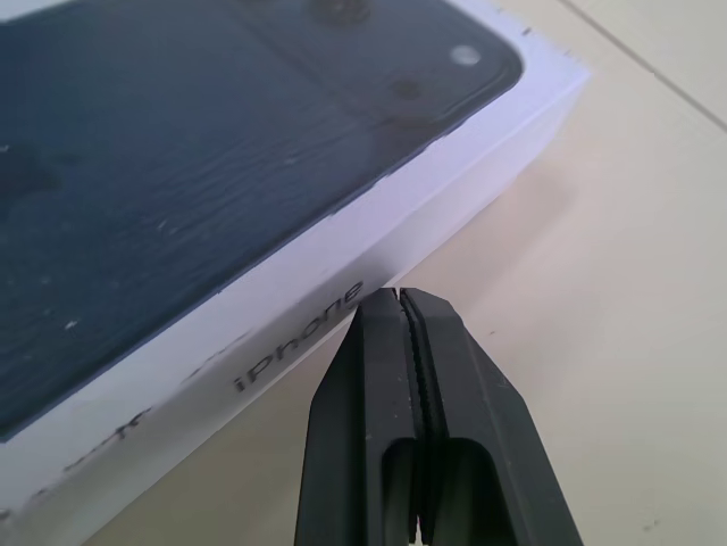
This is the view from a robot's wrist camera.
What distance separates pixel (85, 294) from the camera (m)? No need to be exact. 0.07 meters
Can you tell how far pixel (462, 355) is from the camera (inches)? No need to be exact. 3 inches
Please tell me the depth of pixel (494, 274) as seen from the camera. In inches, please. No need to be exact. 5 inches
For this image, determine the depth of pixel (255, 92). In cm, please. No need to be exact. 9 centimeters
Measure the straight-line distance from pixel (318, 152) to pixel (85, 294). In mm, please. 46 millimeters
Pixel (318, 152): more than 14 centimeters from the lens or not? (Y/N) N
